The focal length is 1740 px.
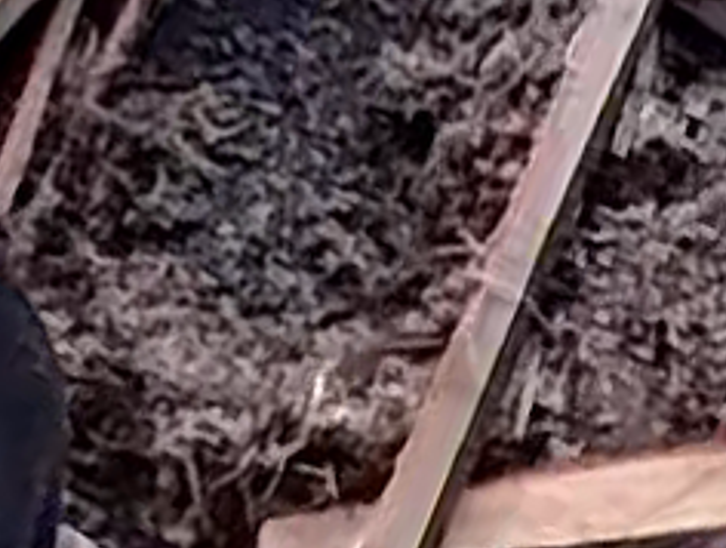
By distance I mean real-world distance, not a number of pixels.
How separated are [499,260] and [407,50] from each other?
0.105 meters

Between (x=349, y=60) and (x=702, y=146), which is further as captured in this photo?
(x=349, y=60)

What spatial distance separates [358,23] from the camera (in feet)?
1.946

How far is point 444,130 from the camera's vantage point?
552 millimetres

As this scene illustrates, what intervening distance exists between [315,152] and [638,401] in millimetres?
142

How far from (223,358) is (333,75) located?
105 millimetres

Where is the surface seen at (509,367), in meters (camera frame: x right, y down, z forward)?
(0.044, 0.028, 0.520)

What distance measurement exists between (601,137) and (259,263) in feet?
0.392

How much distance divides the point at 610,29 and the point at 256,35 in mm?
125

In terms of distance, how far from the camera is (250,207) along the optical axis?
576 millimetres

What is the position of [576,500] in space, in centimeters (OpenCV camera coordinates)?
(6.1, 6.5, 49.8)

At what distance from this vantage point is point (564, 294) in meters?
0.528

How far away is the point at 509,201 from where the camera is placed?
1.708 ft

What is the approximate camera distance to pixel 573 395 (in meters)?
0.513

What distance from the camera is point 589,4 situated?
549 mm

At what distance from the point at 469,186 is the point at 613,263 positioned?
51 millimetres

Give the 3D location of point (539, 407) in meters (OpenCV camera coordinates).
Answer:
(0.052, 0.040, 0.515)

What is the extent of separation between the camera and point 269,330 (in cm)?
55.4

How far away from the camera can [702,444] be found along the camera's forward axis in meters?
0.497

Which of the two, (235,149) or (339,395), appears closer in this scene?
(339,395)
